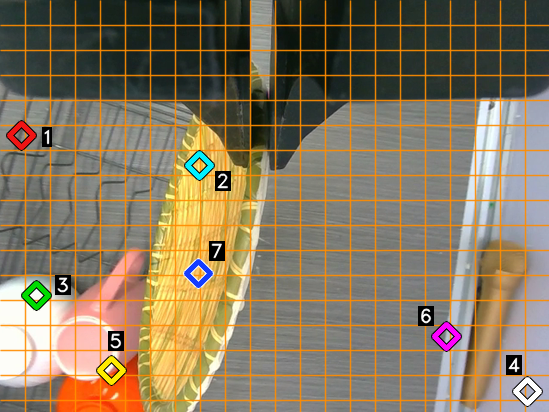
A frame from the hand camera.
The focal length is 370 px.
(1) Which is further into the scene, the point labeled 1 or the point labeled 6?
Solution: The point labeled 6.
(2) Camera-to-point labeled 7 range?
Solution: About 17.7 cm.
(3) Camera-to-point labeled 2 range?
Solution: About 20.5 cm.
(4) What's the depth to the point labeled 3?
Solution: About 36.1 cm.
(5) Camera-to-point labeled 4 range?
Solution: About 44.4 cm.
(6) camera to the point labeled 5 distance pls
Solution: About 30.9 cm.
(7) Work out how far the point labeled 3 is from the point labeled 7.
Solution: About 28.2 cm.
